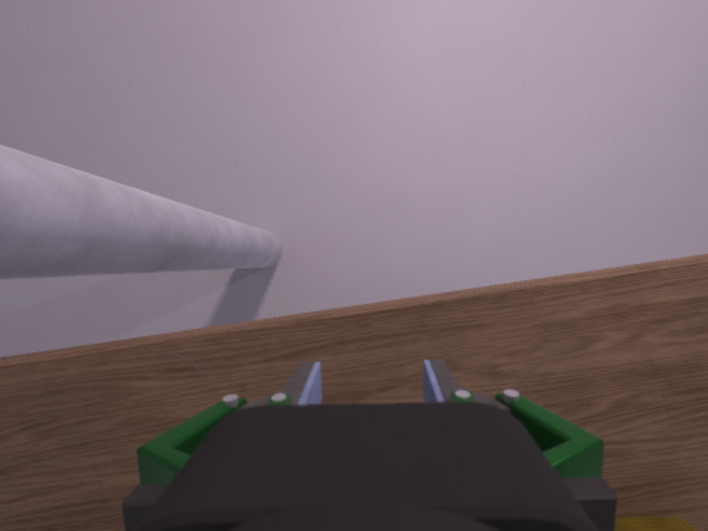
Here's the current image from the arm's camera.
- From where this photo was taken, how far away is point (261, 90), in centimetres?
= 88.0
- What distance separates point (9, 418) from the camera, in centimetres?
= 22.6
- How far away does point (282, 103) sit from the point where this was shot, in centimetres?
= 87.9
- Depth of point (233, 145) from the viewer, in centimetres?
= 88.3
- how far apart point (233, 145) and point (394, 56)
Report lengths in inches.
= 17.9
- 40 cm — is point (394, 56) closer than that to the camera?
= No
